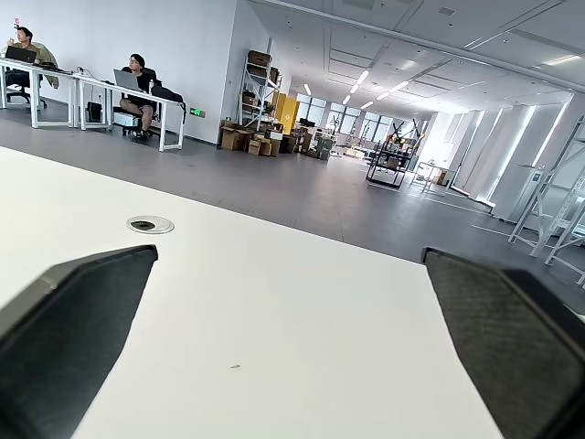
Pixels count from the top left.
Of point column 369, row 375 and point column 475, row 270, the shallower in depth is point column 475, row 270.
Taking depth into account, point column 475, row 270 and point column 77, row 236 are 15 inches apart.
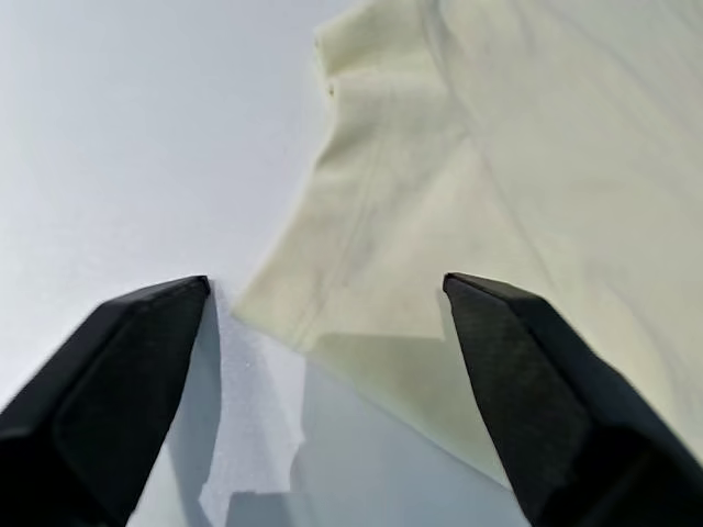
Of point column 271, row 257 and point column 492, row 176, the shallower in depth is point column 271, row 257.
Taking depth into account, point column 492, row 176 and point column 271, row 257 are 4 inches apart.
